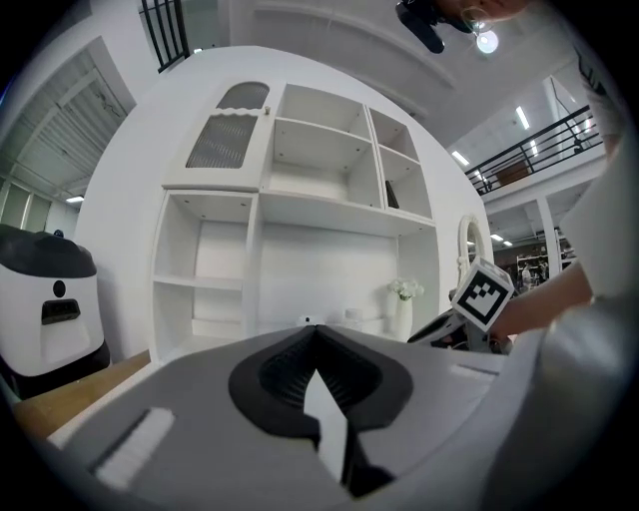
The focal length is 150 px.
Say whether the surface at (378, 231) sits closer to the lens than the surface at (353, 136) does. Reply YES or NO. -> NO
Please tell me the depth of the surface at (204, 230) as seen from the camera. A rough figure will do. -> 54 cm
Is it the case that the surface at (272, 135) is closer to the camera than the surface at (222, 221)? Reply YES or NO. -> YES
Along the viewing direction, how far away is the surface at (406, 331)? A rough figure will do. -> 54 cm
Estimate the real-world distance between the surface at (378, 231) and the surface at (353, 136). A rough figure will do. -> 42 cm
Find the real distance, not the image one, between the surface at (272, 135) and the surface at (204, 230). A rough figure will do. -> 45 cm
